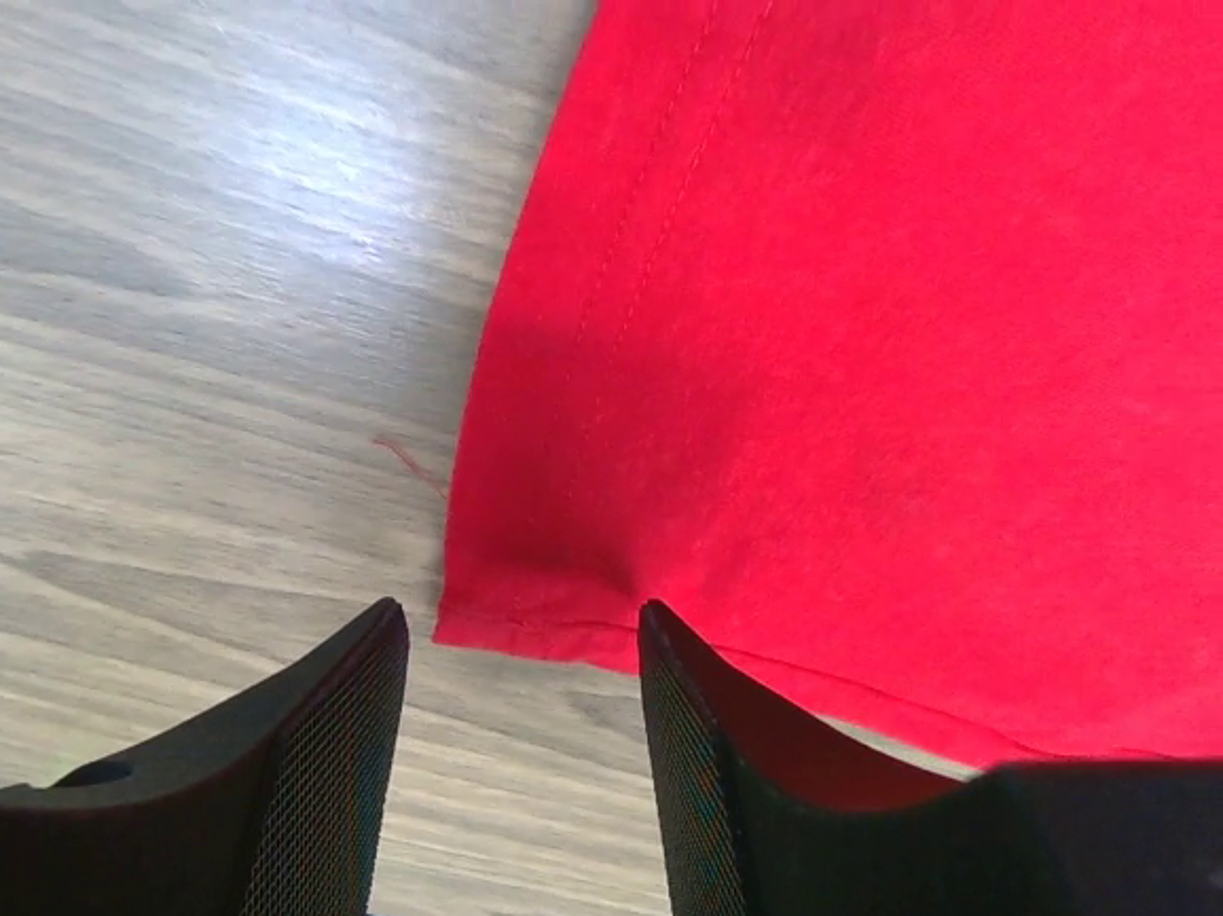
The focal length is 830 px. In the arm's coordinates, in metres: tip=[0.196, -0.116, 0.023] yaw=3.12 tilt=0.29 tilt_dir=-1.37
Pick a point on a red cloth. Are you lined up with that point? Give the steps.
Red cloth: pixel (849, 375)
Going straight down, the gripper lands at: (523, 573)
Gap right in the picture ≈ 0.053 m
Gap up in the picture ≈ 0.044 m
Picture right, in the arm's axes = (cos(yaw), sin(yaw)) = (cos(3.12), sin(3.12)) = (-1.000, 0.022)
Picture up, in the arm's axes = (-sin(yaw), cos(yaw)) = (-0.022, -1.000)
Move = gap right × picture right + gap up × picture up = 0.053 × (-1.000, 0.022) + 0.044 × (-0.022, -1.000) = (-0.054, -0.043) m
Target = tip + move = (0.196, -0.116) + (-0.054, -0.043) = (0.142, -0.159) m
Length of the move = √((-0.054)² + (-0.043)²) = 0.069 m
Lined up (within 0.02 m)? 0.069 ≥ 0.02, so no
